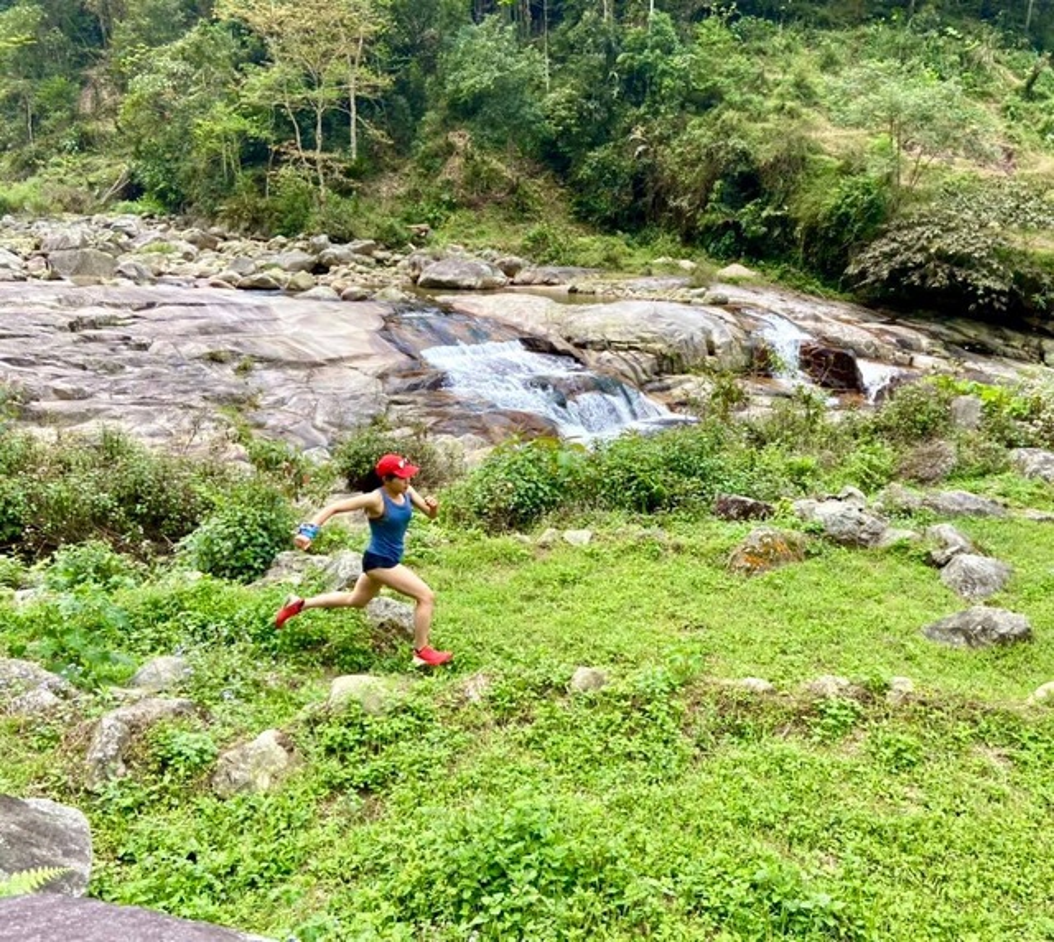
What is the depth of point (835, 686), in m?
4.859
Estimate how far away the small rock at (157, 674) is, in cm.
494.1
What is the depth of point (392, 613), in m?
5.703
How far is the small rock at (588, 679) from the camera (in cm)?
488.3
